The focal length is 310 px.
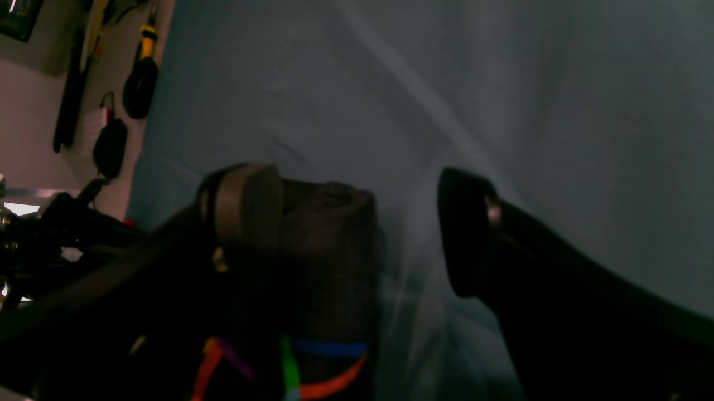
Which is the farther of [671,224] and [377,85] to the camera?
[377,85]

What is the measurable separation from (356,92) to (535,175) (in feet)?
0.414

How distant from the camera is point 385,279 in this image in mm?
172

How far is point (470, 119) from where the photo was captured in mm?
153

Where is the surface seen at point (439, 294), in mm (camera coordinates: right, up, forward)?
(41, -46, 152)

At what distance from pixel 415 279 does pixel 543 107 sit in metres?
0.100

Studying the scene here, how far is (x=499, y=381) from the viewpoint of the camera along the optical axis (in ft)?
0.434

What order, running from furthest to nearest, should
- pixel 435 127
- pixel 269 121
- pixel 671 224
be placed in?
pixel 269 121, pixel 435 127, pixel 671 224

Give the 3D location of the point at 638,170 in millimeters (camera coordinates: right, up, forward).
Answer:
(101, 11, 109)

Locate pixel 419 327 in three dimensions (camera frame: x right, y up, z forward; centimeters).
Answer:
(3.2, -6.4, 15.6)

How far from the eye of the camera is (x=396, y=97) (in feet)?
0.612

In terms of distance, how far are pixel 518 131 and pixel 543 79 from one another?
0.95 inches

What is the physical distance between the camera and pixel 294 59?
0.847 ft

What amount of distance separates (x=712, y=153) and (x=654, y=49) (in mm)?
43

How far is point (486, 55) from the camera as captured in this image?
15.2 centimetres

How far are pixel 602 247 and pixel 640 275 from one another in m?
0.014

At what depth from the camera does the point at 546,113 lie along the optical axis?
130 mm

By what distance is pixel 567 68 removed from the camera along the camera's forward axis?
12.8cm

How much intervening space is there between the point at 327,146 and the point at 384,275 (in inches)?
4.02

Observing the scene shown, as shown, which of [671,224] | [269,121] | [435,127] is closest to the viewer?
[671,224]

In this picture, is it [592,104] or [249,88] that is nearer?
[592,104]

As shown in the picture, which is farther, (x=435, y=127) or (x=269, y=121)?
(x=269, y=121)

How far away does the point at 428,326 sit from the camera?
15.3cm
